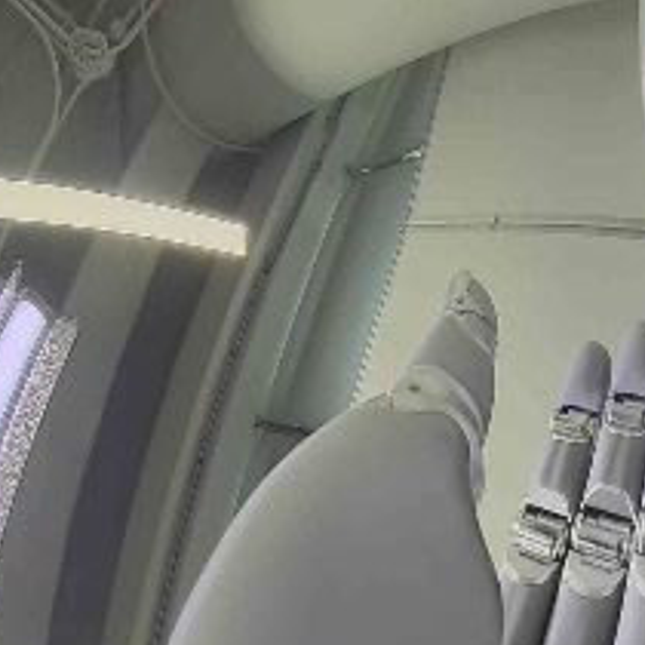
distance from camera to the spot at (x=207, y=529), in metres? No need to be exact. 1.8
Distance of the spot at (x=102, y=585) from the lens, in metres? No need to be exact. 1.7
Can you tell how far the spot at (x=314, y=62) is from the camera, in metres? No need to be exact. 1.7
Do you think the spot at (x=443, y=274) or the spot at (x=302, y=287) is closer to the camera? spot at (x=443, y=274)
